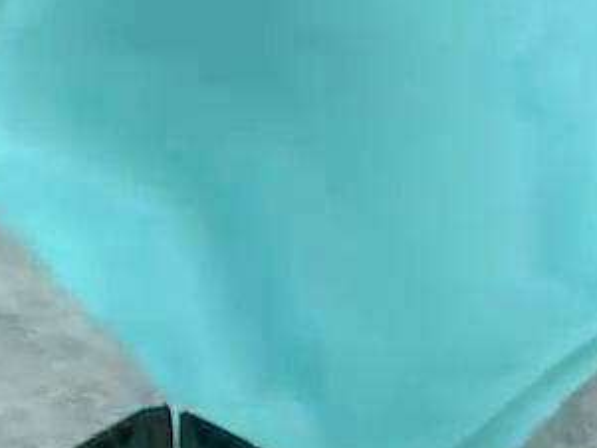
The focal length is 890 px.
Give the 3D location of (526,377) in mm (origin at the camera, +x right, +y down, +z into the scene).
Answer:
(53, 36, 214)

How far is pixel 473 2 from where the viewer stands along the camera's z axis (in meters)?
0.202

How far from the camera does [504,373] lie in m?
0.213

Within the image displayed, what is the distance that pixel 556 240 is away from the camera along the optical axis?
210mm

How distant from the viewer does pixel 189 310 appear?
0.686ft

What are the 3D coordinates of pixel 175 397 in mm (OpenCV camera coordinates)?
(-30, 42, 213)

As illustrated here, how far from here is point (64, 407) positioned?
215mm

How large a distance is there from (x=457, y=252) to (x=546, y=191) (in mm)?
24

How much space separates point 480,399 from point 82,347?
0.316ft

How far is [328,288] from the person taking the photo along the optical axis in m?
0.210

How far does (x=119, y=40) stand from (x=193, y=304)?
0.062 metres

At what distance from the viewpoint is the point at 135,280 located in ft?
0.683

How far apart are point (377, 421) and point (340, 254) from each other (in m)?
0.041

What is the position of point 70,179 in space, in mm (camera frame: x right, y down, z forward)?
(-52, -10, 202)

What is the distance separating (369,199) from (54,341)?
0.273ft

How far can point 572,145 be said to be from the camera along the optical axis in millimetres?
207

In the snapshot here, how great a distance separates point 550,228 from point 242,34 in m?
0.082

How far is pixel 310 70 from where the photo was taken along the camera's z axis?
8.01 inches
